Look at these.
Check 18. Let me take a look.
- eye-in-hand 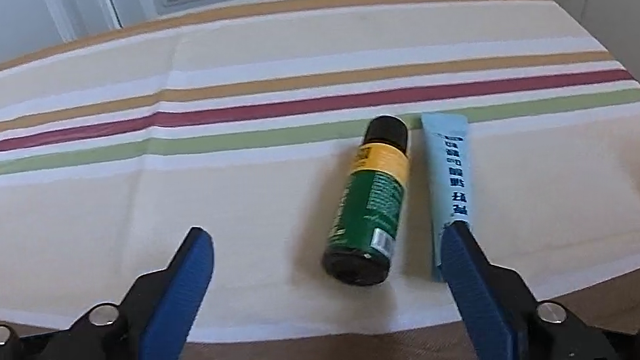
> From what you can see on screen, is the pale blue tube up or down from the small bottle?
up
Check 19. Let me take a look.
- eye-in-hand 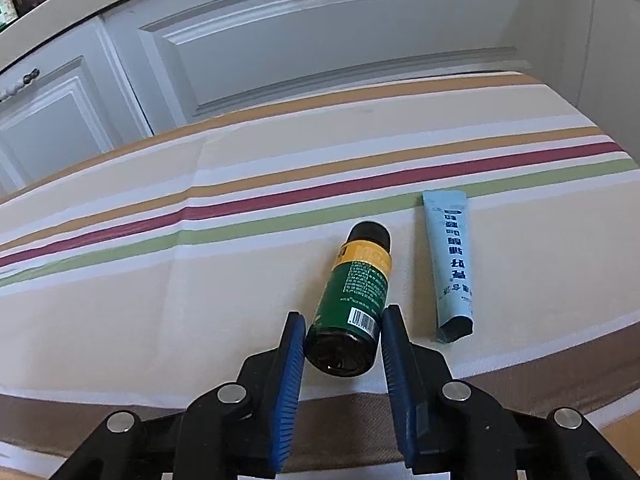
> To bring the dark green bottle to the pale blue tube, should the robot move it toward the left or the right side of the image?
right
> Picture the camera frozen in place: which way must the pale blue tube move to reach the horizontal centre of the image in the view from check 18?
left
